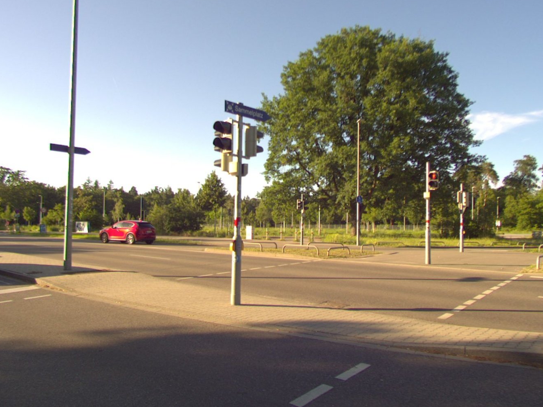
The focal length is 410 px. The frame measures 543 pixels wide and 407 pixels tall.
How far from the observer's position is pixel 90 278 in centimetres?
954

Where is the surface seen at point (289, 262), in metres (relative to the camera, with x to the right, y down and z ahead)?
(0.66, 2.13, 15.21)

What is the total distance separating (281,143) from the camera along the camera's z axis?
40386 millimetres

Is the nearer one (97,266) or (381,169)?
(97,266)

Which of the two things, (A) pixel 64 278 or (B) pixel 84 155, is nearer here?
(A) pixel 64 278

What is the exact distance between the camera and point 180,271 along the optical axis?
12.0 m

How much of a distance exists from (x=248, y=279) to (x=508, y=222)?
35.3 metres

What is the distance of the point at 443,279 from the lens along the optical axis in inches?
410

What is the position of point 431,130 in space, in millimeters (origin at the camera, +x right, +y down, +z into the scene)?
(15769, -7027, 41121)

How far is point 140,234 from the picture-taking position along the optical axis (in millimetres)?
26637

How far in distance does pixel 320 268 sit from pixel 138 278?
5.79 meters

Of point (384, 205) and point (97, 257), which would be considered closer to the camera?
point (97, 257)

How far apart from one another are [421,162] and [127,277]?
114ft

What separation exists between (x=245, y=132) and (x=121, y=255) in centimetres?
1291

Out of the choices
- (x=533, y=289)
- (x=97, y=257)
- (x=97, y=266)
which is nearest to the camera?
(x=533, y=289)

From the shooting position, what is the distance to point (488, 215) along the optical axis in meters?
38.7

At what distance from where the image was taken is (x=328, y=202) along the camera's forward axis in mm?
43799

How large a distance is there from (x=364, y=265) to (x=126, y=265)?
26.4 feet

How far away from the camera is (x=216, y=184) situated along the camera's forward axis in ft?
136

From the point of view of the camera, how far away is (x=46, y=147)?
10659mm

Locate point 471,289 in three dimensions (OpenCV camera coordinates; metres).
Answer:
(4.11, 1.73, 8.48)

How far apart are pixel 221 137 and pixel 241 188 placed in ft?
3.09

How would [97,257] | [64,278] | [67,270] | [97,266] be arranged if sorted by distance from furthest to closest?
[97,257] → [97,266] → [67,270] → [64,278]
